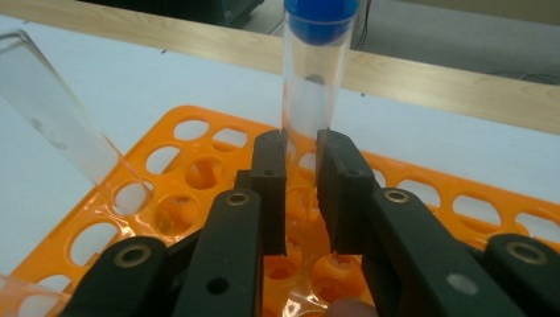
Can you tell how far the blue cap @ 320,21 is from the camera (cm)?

5.1

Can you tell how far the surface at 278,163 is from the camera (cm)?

8.4

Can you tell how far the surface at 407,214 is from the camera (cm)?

6.7

